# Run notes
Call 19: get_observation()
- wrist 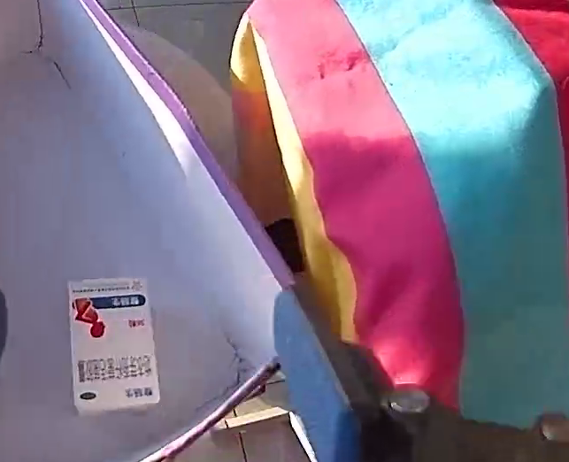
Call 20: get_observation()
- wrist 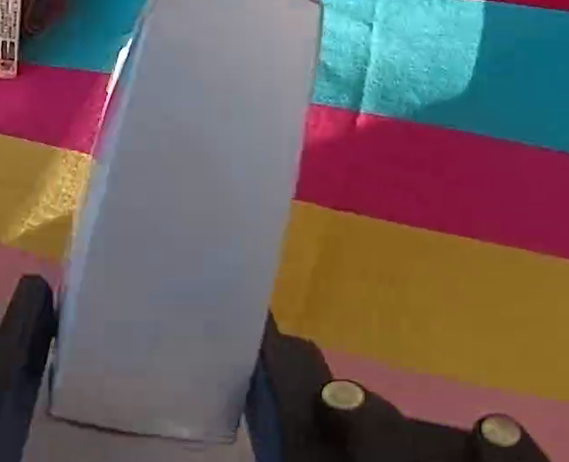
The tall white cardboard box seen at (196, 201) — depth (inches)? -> 4.0 inches
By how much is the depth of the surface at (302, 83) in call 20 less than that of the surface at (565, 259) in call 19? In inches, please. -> 3.2 inches
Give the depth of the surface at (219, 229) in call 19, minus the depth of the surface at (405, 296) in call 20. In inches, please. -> 3.1 inches
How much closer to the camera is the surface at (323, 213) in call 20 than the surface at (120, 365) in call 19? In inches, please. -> 3.1 inches
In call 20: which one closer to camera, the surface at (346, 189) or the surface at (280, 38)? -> The surface at (280, 38)
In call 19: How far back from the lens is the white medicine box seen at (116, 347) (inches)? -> 10.2 inches
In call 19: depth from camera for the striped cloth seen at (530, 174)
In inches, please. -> 7.1 inches
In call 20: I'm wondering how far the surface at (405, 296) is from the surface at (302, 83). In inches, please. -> 3.0 inches
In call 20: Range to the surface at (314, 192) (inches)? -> 7.1 inches
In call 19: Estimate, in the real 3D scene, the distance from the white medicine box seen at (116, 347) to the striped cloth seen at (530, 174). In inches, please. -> 7.9 inches
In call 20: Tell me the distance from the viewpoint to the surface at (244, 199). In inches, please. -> 4.1 inches
